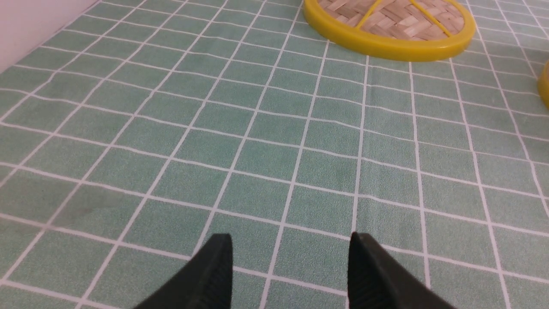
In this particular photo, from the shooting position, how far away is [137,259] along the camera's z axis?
244mm

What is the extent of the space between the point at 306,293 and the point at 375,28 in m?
0.352

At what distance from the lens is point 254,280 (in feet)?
0.790

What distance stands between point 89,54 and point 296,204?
0.288 metres

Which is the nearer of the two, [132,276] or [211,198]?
[132,276]

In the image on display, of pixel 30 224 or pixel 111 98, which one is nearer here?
pixel 30 224

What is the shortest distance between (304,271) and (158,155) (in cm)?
15.0

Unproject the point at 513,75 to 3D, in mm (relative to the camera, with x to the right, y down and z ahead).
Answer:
(280, -100, 462)

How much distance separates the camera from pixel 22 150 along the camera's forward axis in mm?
303

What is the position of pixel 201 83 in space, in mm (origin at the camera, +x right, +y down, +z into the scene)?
(-77, -77, 393)

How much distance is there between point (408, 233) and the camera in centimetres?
27.8

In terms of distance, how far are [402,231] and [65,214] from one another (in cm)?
23.4

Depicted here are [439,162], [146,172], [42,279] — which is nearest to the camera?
[42,279]

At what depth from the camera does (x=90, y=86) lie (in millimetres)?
373

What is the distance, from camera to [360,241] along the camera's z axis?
0.357 ft

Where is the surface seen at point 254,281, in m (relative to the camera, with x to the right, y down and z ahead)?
(-0.014, 0.076, 0.240)

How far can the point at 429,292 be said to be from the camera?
8.5 cm

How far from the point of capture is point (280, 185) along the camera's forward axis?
30.1cm

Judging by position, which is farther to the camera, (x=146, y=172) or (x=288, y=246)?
(x=146, y=172)

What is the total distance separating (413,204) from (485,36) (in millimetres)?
363

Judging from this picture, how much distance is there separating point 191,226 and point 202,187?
0.036 metres

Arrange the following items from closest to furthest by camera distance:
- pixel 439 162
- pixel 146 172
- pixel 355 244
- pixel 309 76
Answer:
pixel 355 244
pixel 146 172
pixel 439 162
pixel 309 76

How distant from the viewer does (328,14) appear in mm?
495
